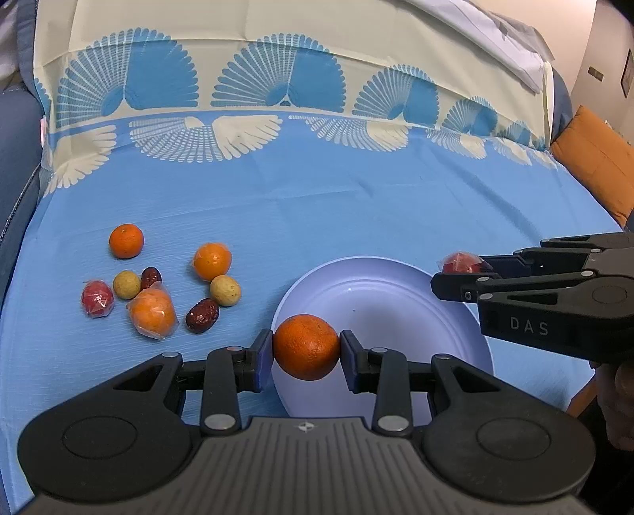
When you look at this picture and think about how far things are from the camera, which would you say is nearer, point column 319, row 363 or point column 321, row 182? That's point column 319, row 363.
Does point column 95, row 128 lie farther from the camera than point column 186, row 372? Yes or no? Yes.
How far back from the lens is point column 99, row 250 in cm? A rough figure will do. The depth is 26 centimeters.
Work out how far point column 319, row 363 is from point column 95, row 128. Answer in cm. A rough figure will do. The distance is about 51 centimeters.
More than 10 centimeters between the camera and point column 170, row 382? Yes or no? No.
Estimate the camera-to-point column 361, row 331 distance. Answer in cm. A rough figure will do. About 25 centimeters from the camera.
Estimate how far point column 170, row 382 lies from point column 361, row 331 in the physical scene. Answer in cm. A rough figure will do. Approximately 20 centimeters.
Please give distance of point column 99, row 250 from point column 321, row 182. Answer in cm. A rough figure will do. Roughly 30 centimeters in a straight line.
